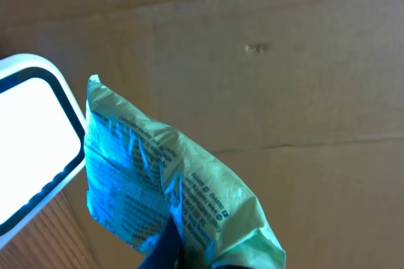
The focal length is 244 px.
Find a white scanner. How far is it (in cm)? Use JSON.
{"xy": [14, 149], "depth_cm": 13.2}
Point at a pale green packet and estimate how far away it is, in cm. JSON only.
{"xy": [173, 198], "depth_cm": 8.3}
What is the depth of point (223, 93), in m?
0.224
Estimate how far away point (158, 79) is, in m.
0.224
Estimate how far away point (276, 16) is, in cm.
19.4
